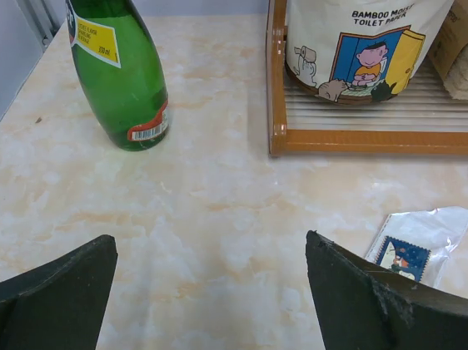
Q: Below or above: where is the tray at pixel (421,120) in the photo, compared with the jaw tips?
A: above
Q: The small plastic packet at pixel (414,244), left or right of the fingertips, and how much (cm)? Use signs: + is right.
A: 15.2
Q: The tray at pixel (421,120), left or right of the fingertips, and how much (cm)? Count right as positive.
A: 20.1
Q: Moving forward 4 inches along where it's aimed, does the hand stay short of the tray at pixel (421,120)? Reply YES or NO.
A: YES
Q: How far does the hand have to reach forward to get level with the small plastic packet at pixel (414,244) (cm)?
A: 4.8
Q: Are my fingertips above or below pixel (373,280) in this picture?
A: above
